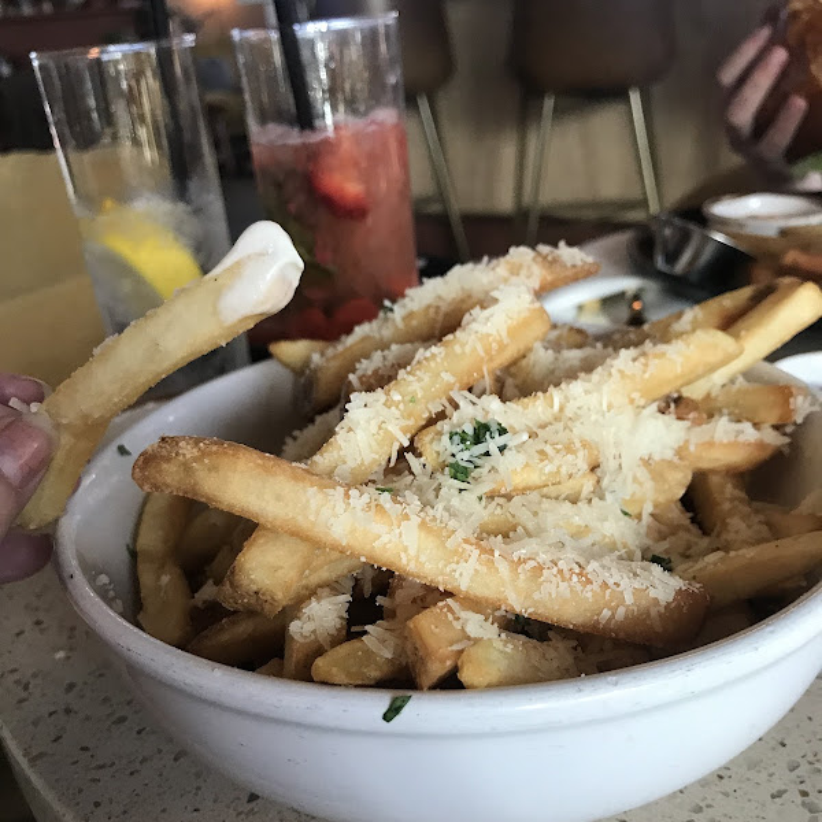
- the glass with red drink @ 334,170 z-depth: 20.6 inches.
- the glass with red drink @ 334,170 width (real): 2.3 inches.
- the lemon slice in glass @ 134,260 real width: 1.6 inches.
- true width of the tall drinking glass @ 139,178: 2.2 inches.
